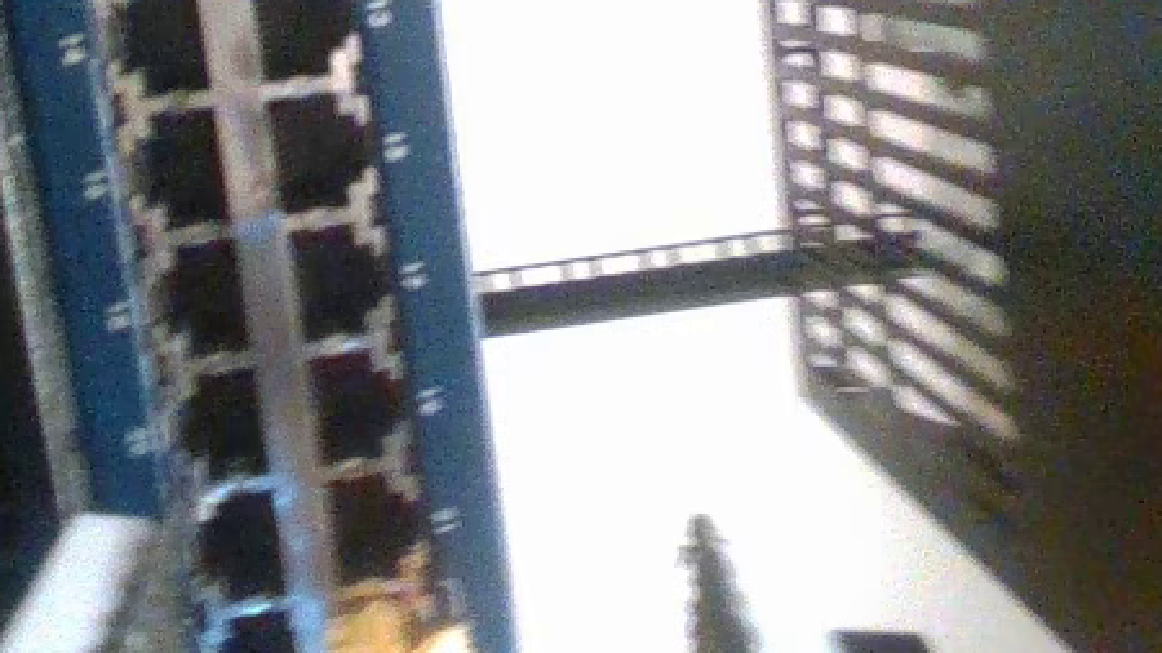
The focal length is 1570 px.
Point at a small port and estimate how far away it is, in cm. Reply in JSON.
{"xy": [238, 532], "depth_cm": 17.1}
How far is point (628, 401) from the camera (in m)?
0.849
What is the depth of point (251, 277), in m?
0.166
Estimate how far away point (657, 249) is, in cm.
86.8
